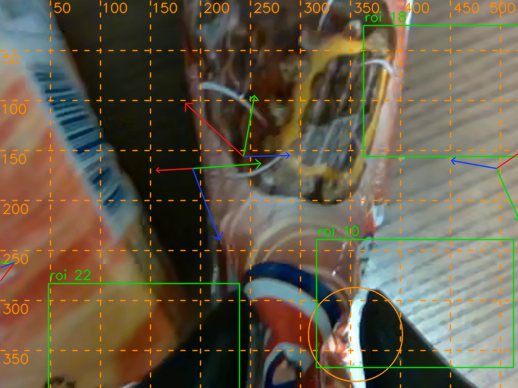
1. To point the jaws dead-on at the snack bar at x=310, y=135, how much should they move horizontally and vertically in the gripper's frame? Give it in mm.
3 millimetres right, then 47 millimetres up.
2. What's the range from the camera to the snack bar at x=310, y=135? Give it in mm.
Approx. 70 millimetres.
